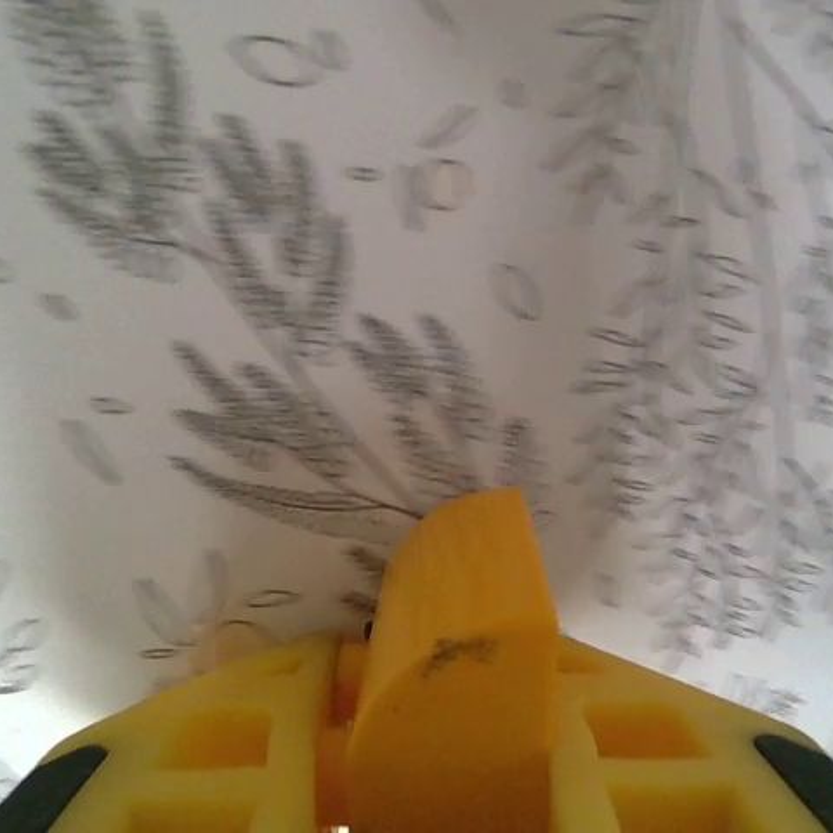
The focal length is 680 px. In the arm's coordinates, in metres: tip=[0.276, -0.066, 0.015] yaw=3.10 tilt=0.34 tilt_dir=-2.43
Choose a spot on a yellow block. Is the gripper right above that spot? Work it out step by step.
Yellow block: at (450, 745)
Where the gripper would land: (428, 664)
Offset right in the picture ≈ -0.005 m (as if seen from straight overhead; perspective puts the point's pixel right of the landing spot)
Offset up in the picture ≈ 0.012 m (as if seen from straight overhead; perspective puts the point's pixel below the landing spot)
Picture right, in the arm's axes = (cos(yaw), sin(yaw)) = (cos(3.10), sin(3.10)) = (-0.999, 0.042)
Picture up, in the arm's axes = (-sin(yaw), cos(yaw)) = (-0.042, -0.999)
Move = offset right × picture right + offset up × picture up = -0.005 × (-0.999, 0.042) + 0.012 × (-0.042, -0.999) = (0.004, -0.012) m
New position = tip + move = (0.276, -0.066) + (0.004, -0.012) = (0.280, -0.078) m
Distance to move = √(0.004² + (-0.012)²) = 0.013 m
Lined up (within 0.02 m)? 0.013 < 0.02, so yes
